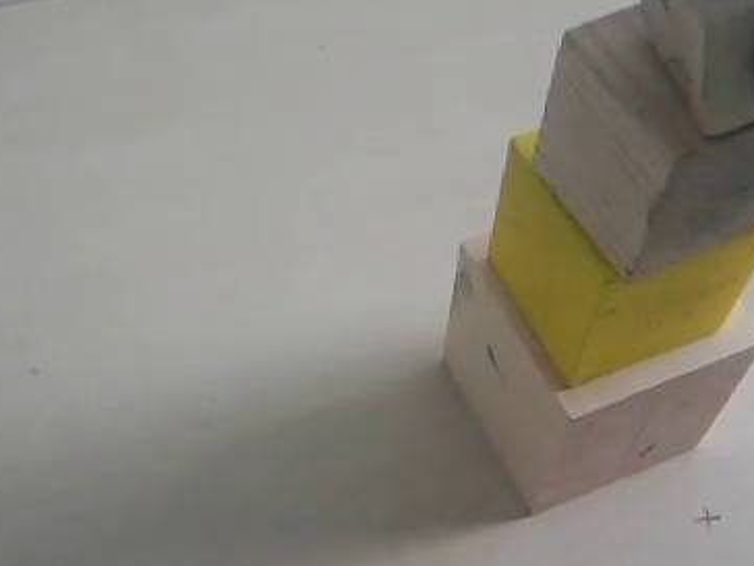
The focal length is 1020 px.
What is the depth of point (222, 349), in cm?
43.2
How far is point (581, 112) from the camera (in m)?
0.270
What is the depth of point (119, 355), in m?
0.429
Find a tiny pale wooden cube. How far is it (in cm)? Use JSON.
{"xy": [568, 442], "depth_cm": 34.5}
